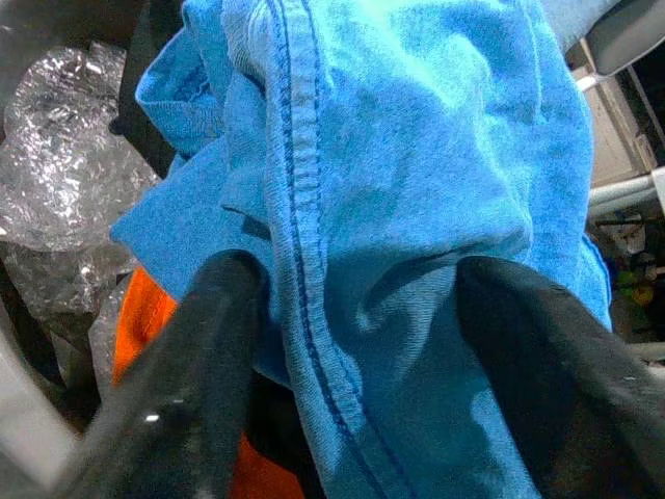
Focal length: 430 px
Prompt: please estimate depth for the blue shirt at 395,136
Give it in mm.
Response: Roughly 92 millimetres.

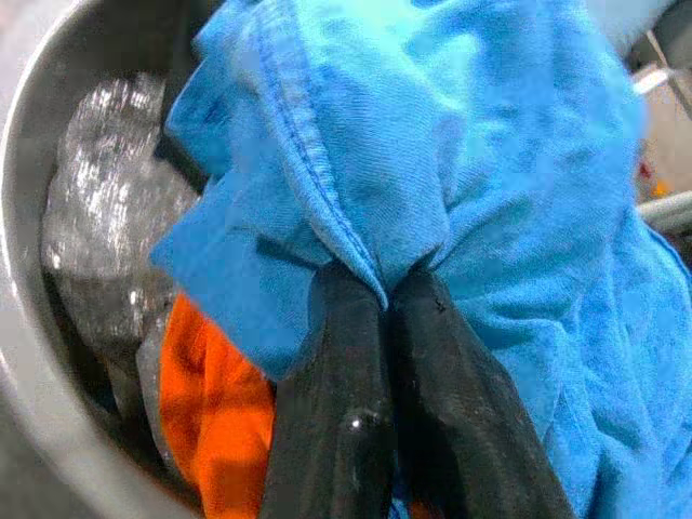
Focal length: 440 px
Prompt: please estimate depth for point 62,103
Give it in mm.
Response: Roughly 185 millimetres.

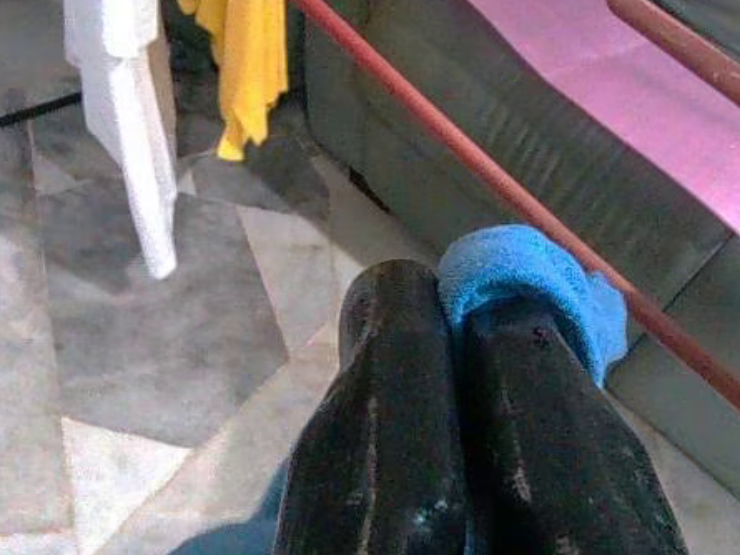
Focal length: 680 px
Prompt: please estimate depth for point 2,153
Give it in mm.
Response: Roughly 1126 millimetres.

